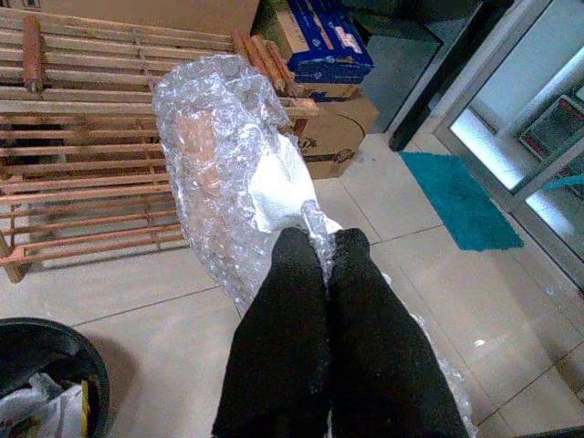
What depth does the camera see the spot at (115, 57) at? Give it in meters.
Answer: 0.620
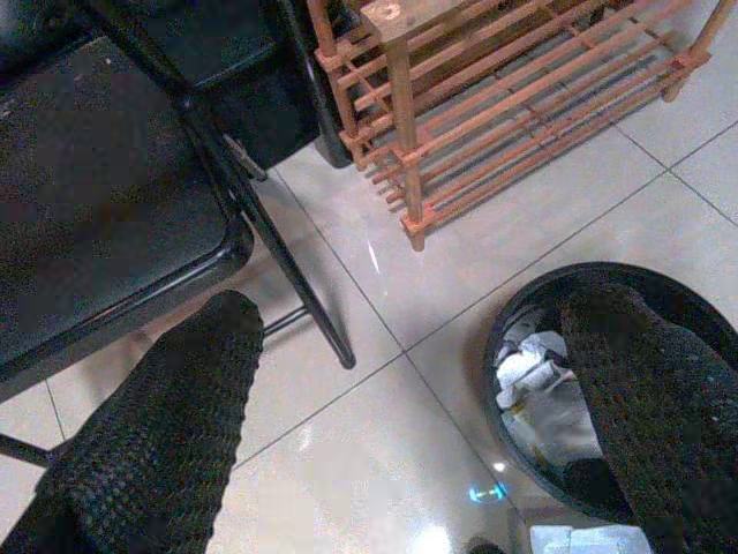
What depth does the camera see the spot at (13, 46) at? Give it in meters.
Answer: 0.270
